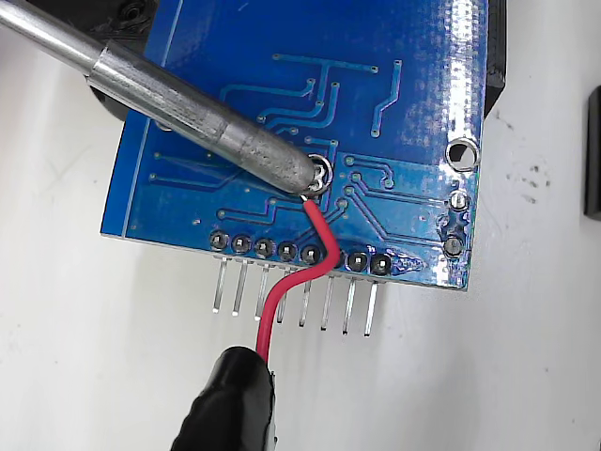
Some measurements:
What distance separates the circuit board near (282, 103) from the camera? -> Approximately 15.5 cm.
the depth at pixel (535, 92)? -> Approximately 24.0 cm.
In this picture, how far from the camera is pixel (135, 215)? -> It's 15.0 cm away.
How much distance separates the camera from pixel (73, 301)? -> Depth: 22.9 cm.
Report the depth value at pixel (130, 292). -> Somewhere near 22.9 cm.
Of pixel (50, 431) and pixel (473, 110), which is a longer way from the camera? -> That would be pixel (50, 431).
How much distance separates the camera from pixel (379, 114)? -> Looks like 15.4 cm.
